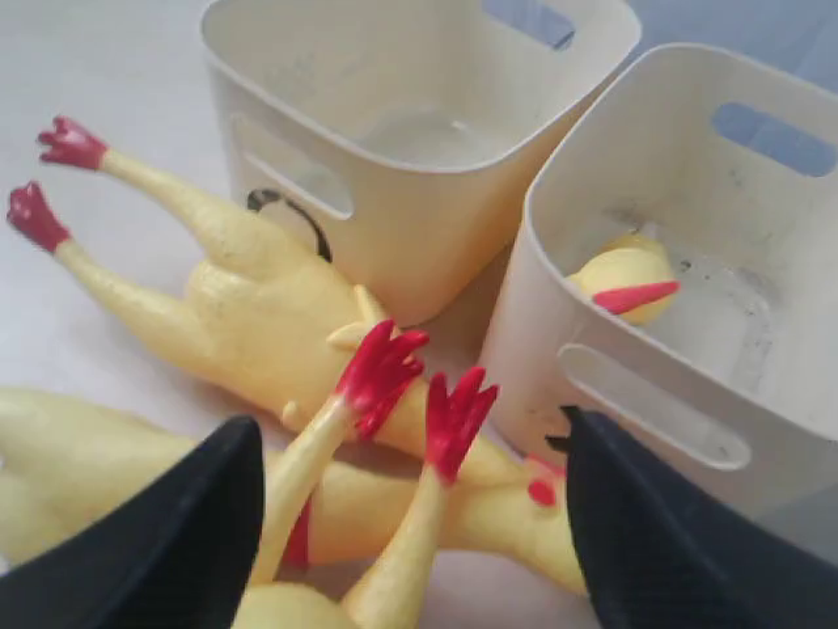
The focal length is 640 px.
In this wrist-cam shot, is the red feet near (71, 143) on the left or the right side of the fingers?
Left!
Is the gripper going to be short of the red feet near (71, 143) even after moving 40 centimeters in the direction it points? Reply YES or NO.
NO
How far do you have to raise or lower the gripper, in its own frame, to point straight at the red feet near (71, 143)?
Up by 2.6 centimeters
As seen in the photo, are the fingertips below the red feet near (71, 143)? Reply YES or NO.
YES
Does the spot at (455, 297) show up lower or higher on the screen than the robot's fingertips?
Higher
